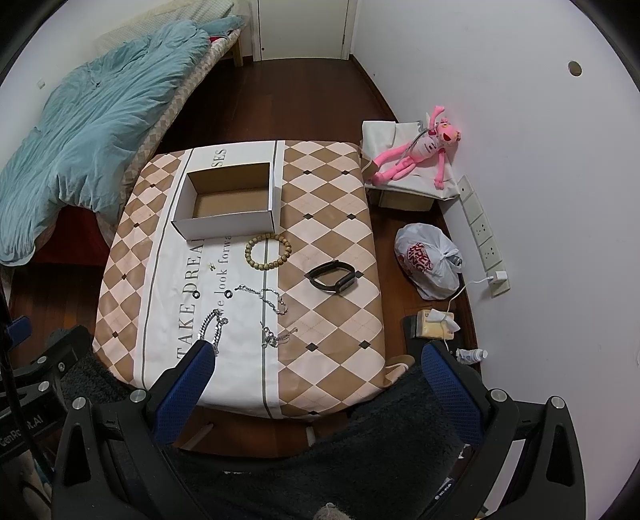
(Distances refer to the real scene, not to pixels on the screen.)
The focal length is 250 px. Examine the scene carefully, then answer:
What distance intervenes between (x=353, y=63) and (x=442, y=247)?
2115 mm

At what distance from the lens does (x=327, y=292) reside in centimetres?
40.8

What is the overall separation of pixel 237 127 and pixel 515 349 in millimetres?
1668

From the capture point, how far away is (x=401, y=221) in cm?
99.4

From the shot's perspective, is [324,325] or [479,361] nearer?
[324,325]

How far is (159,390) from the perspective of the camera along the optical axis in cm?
6.7

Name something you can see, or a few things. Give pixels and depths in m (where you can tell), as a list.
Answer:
- plastic bag [428, 260]: 0.734 m
- black wristband [333, 277]: 0.419 m
- pink plush toy [420, 152]: 0.823 m
- checkered cloth [332, 320]: 0.390 m
- thick silver chain [212, 326]
- empty white cardboard box [228, 204]: 0.464 m

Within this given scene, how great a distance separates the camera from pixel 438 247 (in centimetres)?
77.8

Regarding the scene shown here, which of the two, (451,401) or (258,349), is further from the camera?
(258,349)

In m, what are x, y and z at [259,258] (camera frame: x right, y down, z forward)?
(-0.103, -0.025, 0.424)

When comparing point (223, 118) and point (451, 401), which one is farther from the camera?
point (223, 118)

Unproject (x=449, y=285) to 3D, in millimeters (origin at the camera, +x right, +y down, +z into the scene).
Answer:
(462, 46, 783)

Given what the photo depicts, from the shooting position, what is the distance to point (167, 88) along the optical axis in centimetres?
58.2

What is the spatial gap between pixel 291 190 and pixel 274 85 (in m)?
1.593

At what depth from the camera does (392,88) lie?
1.155 meters

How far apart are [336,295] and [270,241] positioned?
0.503 feet

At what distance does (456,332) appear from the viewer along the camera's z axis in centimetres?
79.6

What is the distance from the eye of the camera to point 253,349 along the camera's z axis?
366mm
